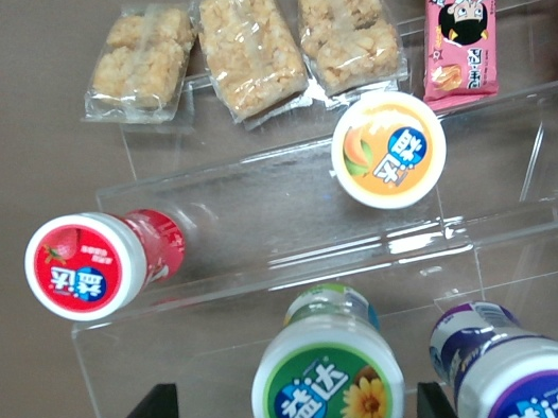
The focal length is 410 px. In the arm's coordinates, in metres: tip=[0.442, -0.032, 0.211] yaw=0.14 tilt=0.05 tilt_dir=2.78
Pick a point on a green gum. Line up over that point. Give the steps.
Green gum: pixel (327, 392)
Going straight down, the gripper lands at: (301, 387)
Offset right in the picture ~ 0.011 m
Offset up in the picture ~ 0.005 m
Picture right, in the arm's axes = (cos(yaw), sin(yaw)) = (cos(0.14), sin(0.14)) = (0.990, 0.140)
Picture up, in the arm's axes = (-sin(yaw), cos(yaw)) = (-0.140, 0.990)
Move = offset right * picture right + offset up * picture up = 0.011 * (0.990, 0.140) + 0.005 * (-0.140, 0.990) = (0.010, 0.006) m
New position = tip + move = (0.442, -0.032) + (0.010, 0.006) = (0.452, -0.026) m
Distance to move = sqrt(0.010**2 + 0.006**2) = 0.012 m
Already lined up (within 0.02 m)? 0.012 < 0.02, so yes
